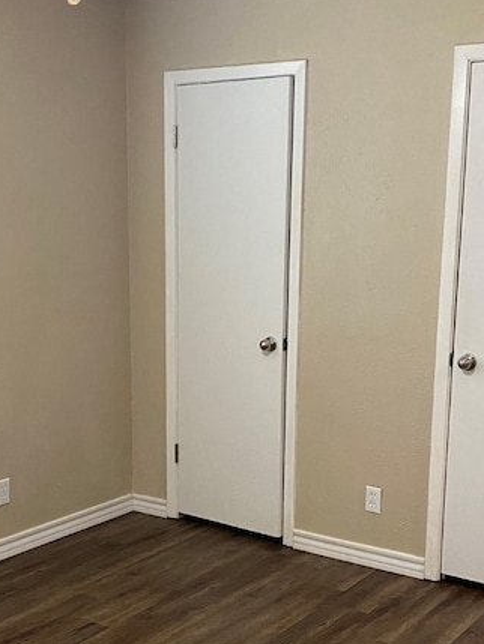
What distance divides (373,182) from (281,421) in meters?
1.13

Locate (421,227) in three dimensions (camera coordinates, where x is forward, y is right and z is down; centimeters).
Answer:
(382, 71, -37)

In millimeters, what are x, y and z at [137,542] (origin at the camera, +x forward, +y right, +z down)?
(4349, -493, 1043)

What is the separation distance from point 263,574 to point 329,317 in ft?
3.76

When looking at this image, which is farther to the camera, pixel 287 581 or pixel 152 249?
pixel 152 249

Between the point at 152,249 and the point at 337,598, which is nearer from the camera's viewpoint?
the point at 337,598

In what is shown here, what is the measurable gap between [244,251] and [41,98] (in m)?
1.10

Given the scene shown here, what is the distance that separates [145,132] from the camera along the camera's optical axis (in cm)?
457

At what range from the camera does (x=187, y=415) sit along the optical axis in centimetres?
458

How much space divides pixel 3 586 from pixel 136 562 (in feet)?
1.96

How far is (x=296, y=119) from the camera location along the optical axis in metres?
4.10

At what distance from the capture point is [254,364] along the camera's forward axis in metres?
4.33

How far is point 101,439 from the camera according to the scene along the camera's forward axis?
4.60 meters

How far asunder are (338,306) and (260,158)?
2.45 ft

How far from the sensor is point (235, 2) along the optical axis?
423 centimetres

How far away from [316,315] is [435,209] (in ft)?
2.27

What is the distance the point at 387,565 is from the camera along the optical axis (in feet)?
13.2

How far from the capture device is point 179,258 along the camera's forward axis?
4515 mm

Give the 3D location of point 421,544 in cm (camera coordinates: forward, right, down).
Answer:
(393, 76, 94)

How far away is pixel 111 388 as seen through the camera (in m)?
4.64
